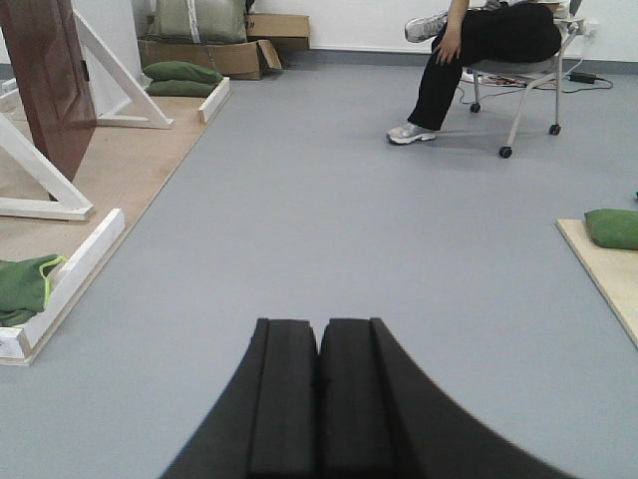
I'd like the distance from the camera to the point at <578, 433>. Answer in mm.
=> The point at <578, 433> sits about 1150 mm away.
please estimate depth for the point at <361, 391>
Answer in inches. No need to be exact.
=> 4 in or so.
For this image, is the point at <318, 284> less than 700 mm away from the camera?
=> no
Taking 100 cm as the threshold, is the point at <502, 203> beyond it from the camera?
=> yes
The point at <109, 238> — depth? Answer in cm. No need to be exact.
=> That's 171 cm.
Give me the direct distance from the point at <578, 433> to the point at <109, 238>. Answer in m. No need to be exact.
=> Approximately 1.50 m.
